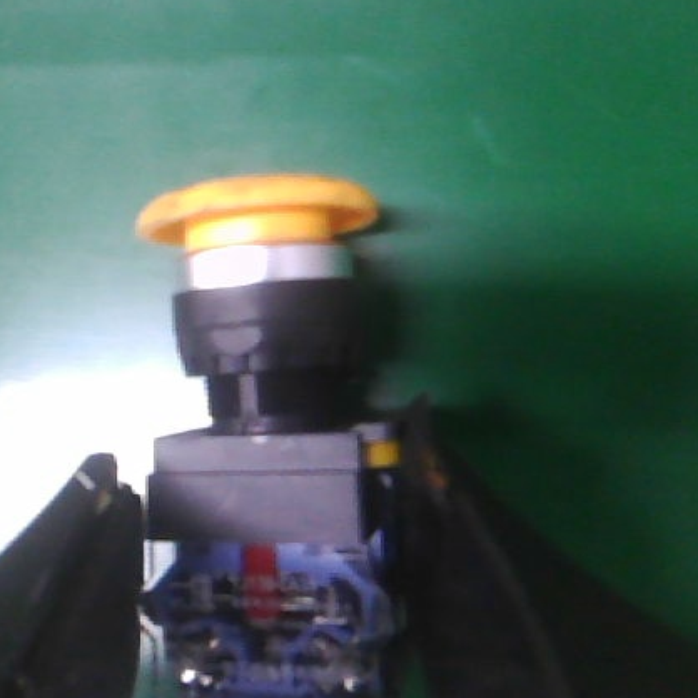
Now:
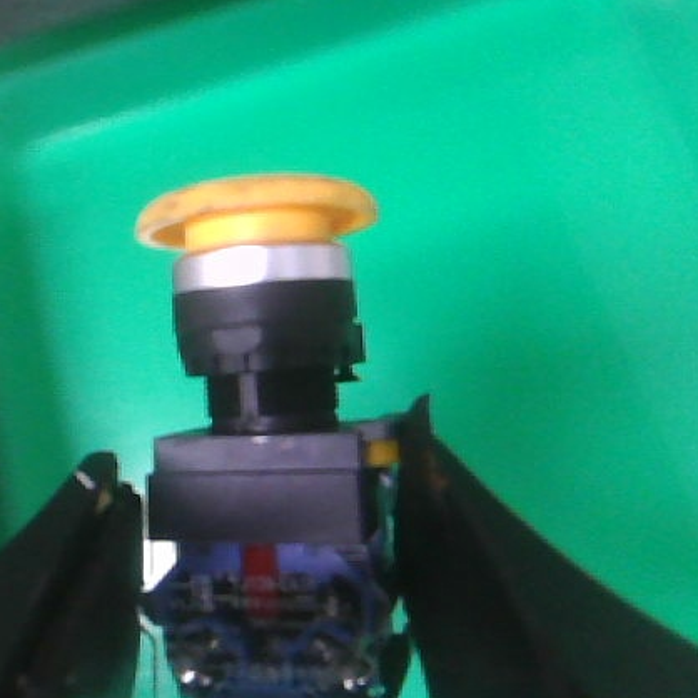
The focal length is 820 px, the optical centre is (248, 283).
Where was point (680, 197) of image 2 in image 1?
out of view
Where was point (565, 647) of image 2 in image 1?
on the gripper
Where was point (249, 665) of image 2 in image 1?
moved
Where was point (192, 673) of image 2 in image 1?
moved
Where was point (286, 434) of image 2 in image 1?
moved
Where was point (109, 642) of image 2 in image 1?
on the gripper
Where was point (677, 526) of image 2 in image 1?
out of view
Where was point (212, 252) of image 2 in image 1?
moved
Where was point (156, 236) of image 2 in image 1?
moved
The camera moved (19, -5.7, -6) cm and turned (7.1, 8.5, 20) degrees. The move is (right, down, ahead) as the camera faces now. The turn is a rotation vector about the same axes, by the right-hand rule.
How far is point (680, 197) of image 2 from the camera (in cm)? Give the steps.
Match in image 1: out of view, so can't triangulate
Depth ≈ 26.6 cm
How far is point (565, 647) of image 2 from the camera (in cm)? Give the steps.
Match in image 1: it moves with the camera, so can't triangulate
Depth ≈ 6.6 cm
